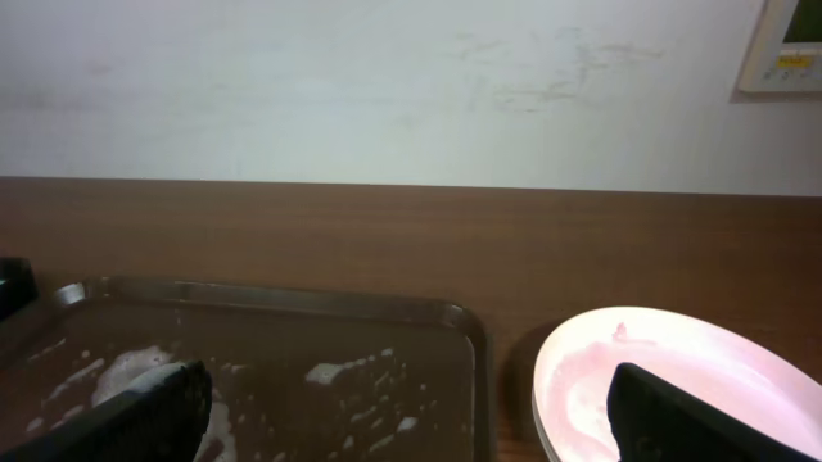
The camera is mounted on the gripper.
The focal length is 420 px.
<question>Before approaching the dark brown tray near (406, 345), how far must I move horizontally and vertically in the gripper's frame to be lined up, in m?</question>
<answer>0.002 metres left, then 0.155 metres down</answer>
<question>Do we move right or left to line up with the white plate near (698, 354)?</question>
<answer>right</answer>
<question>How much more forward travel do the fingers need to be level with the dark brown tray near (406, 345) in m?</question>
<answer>0.196 metres</answer>
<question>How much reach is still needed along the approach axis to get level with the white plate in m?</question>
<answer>0.172 metres</answer>
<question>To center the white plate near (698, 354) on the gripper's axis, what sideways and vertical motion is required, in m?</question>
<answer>0.217 metres right, then 0.143 metres down</answer>
